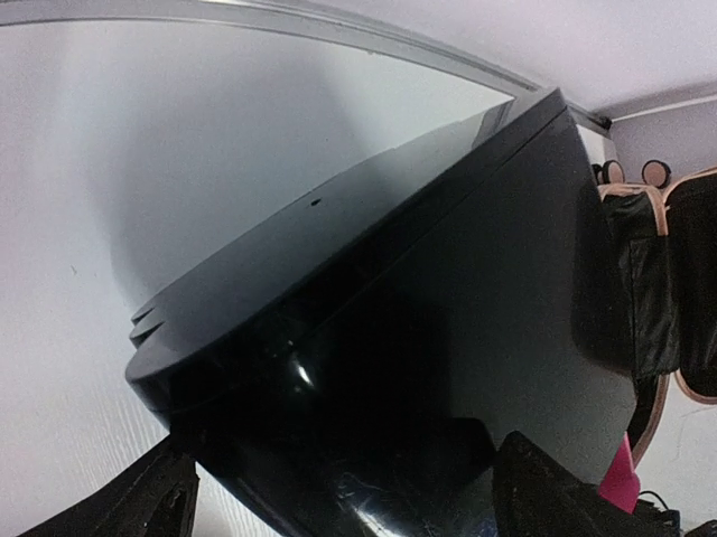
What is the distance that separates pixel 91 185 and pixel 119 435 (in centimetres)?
15.8

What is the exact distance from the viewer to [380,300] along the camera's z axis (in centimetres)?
7.7

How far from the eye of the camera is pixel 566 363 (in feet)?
0.39

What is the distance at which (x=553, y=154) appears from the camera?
121 millimetres

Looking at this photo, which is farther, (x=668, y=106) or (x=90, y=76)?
(x=668, y=106)

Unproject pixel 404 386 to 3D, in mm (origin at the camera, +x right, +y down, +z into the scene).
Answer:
(12, 27, 80)

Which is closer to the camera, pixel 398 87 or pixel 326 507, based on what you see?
pixel 326 507

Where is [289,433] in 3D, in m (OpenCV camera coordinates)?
(-0.011, 0.033, 0.068)

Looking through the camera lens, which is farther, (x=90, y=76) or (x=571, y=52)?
(x=571, y=52)

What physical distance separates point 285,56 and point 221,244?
0.15 metres

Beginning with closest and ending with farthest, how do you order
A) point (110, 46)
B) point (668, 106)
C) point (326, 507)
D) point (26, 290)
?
point (326, 507)
point (26, 290)
point (110, 46)
point (668, 106)

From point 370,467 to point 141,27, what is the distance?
29.2 centimetres

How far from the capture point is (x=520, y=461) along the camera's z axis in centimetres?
7.9

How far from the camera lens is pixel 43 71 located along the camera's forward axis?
6.80 inches

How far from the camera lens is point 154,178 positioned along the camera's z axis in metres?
0.22

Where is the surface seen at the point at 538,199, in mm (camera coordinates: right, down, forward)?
(60, -20, 111)

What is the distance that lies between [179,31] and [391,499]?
297mm

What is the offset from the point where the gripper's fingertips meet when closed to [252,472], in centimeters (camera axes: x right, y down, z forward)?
(-1.8, -1.0, -2.6)

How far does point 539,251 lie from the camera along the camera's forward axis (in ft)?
0.36

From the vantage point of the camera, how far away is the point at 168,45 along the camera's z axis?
21.9 centimetres

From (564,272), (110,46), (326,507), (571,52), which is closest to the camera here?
(326,507)

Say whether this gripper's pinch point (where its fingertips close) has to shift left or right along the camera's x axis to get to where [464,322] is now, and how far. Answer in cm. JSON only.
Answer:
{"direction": "right", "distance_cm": 2.9}

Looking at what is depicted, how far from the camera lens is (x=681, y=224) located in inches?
18.89

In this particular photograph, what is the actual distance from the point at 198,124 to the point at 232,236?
0.08 m

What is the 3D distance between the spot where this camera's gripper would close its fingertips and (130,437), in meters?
0.18

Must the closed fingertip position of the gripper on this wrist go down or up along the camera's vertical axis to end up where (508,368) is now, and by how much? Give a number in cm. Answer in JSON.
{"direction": "up", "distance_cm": 2.3}

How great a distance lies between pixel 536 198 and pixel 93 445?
27.0 cm
